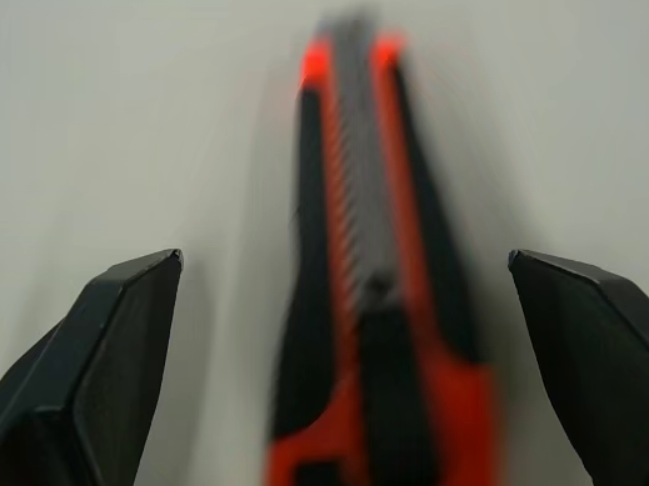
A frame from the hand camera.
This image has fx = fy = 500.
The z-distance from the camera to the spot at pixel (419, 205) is 9.7 centimetres.
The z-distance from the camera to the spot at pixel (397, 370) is 7.7 centimetres.
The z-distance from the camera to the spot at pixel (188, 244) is 11.6 centimetres.
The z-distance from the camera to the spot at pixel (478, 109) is 13.2 centimetres.
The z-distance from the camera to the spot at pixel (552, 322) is 8.5 centimetres.
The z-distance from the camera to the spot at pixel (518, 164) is 12.1 centimetres.
